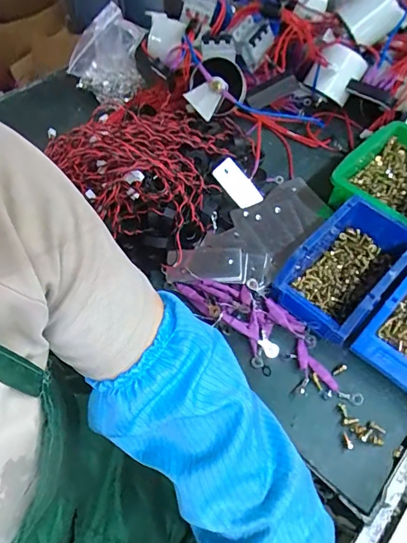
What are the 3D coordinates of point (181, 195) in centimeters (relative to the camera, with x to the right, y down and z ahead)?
(-2.7, -9.4, 52.4)

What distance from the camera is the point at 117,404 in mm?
296

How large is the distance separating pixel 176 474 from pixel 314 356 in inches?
8.63

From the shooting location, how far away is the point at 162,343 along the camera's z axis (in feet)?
0.965

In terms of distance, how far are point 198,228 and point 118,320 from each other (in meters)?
0.280

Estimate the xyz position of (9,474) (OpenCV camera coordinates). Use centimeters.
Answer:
(-10.4, 10.9, 22.4)

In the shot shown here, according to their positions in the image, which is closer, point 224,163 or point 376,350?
point 376,350

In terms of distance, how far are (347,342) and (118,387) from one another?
28.2cm

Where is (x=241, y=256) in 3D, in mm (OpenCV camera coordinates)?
(46, -18, 506)

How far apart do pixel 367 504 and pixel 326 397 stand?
0.104m

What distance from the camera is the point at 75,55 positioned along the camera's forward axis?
64.5 cm

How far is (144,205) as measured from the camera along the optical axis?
0.518m

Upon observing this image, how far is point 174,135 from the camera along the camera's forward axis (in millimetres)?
564

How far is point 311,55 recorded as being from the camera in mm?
691

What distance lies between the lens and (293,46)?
743 mm

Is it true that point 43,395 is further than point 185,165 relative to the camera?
No

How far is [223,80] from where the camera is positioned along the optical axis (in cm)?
61.5

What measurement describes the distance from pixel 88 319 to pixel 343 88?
613 mm

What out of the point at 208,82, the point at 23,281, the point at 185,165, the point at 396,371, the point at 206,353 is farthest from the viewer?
the point at 208,82

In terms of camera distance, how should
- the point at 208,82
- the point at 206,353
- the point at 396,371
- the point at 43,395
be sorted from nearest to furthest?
the point at 43,395 < the point at 206,353 < the point at 396,371 < the point at 208,82

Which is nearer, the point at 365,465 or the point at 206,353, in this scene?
the point at 206,353

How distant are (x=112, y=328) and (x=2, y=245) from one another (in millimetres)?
95

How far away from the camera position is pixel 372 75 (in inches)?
28.09
